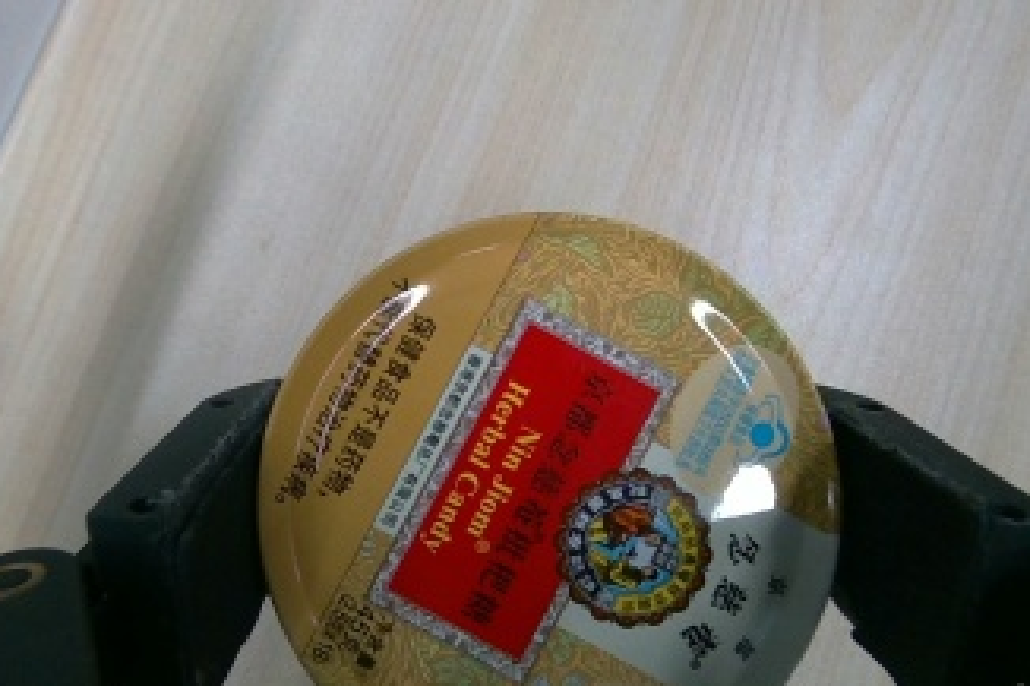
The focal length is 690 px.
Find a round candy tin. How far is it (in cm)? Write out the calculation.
Pixel: (551, 510)
Edge pixels: (263, 485), (835, 485)
Apparent span = 835 - 263 = 572 px
True span ≈ 6.6 cm
Distance = focal length * true span / apparent span = 690 * 6.6 / 572 = 8.0 cm
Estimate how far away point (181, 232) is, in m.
0.138
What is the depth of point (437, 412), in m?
0.078
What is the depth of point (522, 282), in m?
0.078
